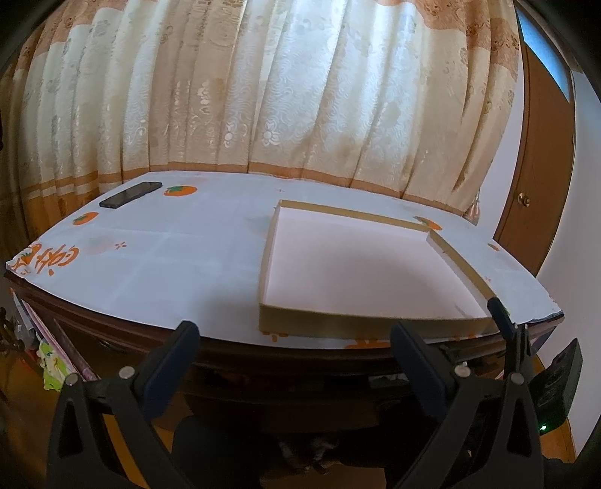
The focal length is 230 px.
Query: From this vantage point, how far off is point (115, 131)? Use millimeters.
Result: 473
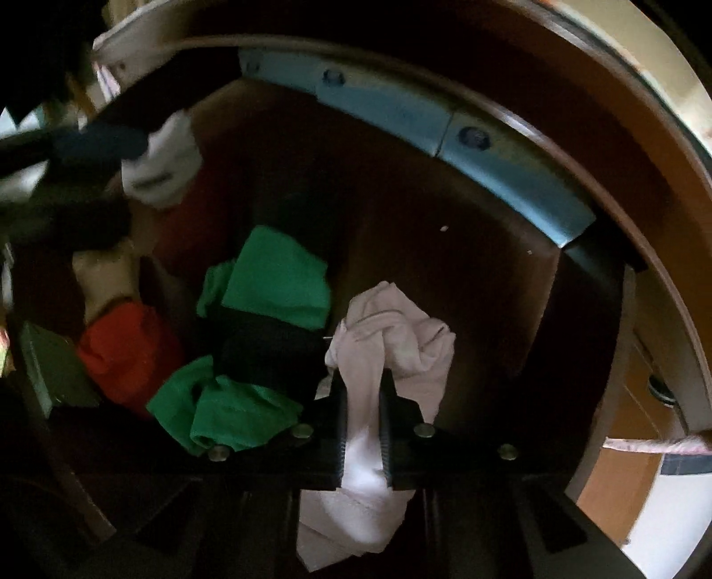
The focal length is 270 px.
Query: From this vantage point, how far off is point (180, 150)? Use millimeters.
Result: 120
